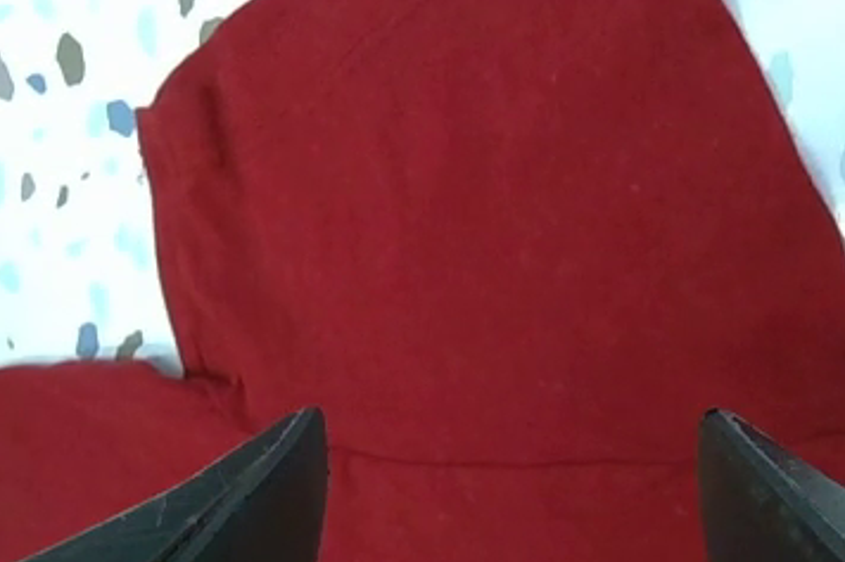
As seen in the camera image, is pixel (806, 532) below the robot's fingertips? Yes.
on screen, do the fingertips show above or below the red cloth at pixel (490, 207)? Below.
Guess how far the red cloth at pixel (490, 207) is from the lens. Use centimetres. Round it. 24 cm.
